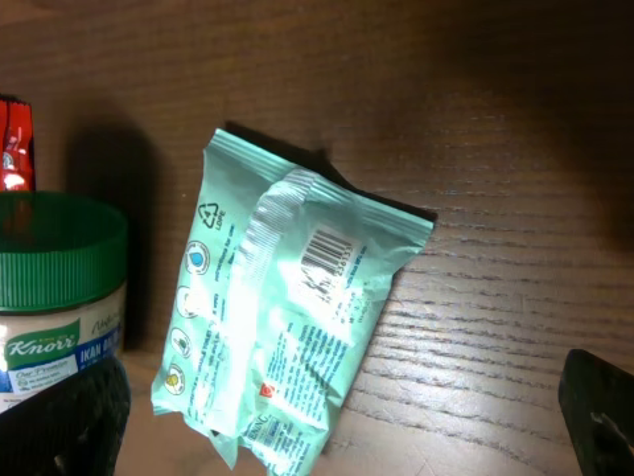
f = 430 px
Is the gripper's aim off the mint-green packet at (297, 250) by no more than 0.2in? nope
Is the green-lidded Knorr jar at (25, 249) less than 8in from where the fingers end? yep
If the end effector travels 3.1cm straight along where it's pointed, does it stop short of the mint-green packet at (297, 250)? yep
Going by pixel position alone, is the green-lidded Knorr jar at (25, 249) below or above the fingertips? above
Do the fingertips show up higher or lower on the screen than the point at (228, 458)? higher
